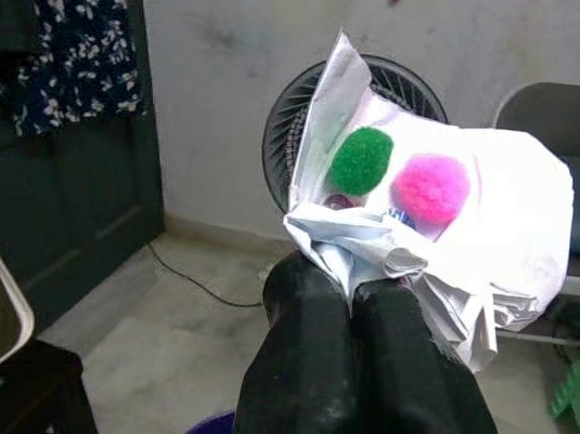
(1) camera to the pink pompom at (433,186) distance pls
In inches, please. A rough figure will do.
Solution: Close to 4 in.
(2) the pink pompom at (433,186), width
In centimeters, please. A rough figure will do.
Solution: Somewhere near 2 cm.
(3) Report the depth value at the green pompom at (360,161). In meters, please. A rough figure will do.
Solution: Looks like 0.11 m.
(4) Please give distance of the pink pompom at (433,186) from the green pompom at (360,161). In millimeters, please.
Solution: About 20 mm.
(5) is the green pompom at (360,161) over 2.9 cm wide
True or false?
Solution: False
